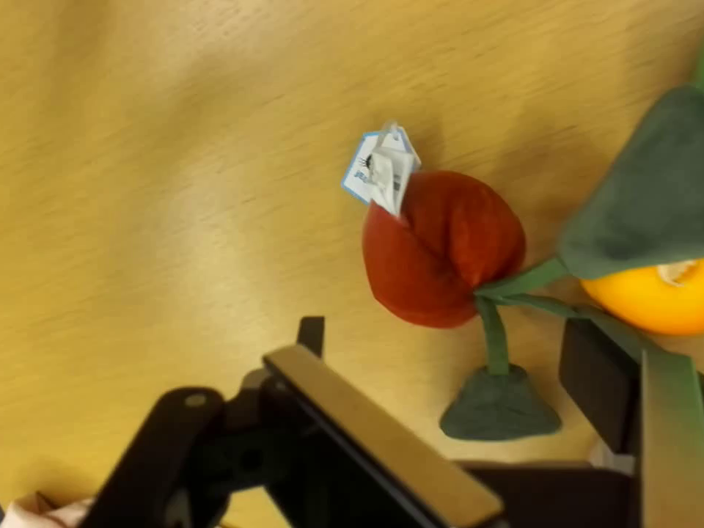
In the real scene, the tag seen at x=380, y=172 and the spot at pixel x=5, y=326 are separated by 0.39 m, point to point.
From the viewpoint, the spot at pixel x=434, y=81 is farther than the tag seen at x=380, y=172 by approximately 0.06 m.
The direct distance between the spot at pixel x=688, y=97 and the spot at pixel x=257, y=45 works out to 0.22 m.
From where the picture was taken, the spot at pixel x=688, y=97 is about 0.19 m away.
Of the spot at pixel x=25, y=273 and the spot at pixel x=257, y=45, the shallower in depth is the spot at pixel x=257, y=45.
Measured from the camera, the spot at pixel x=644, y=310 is 0.23 m away.
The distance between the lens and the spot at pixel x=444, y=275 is 0.23 m.
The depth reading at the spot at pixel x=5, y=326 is 0.45 m.
